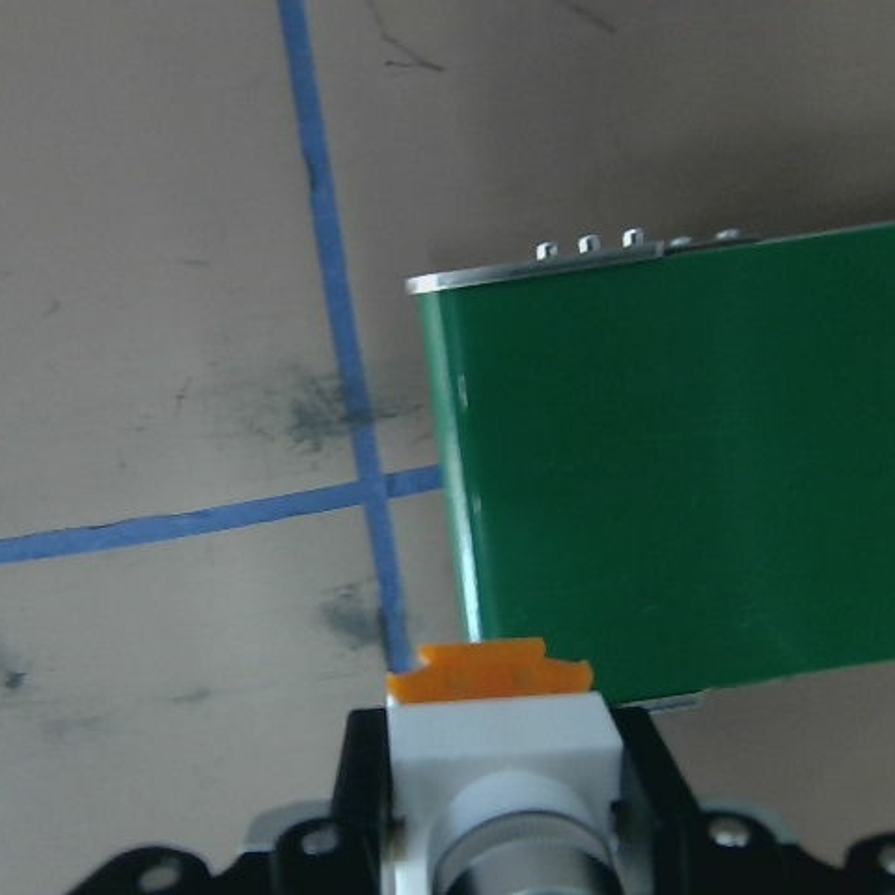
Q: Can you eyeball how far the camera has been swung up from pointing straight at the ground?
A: about 9°
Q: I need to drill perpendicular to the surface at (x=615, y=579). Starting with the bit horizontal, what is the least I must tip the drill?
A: about 89°
